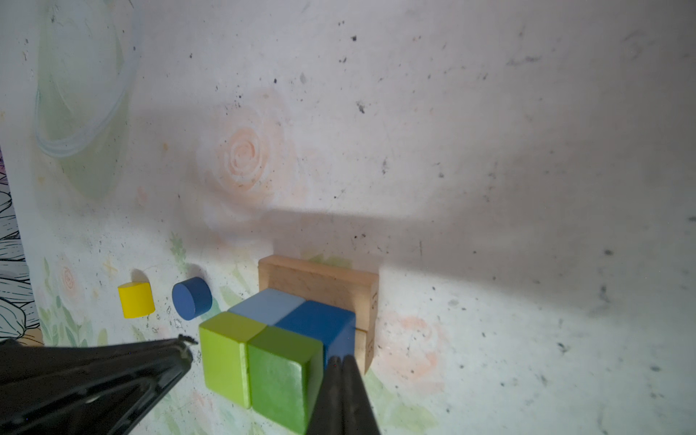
- farther one between the surface at (x=608, y=97) and the surface at (x=284, y=242): the surface at (x=284, y=242)
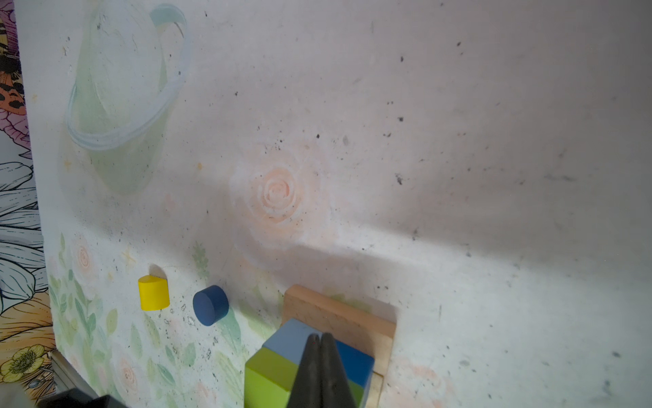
- farther one between the surface at (x=425, y=71) and the surface at (x=175, y=53): the surface at (x=175, y=53)
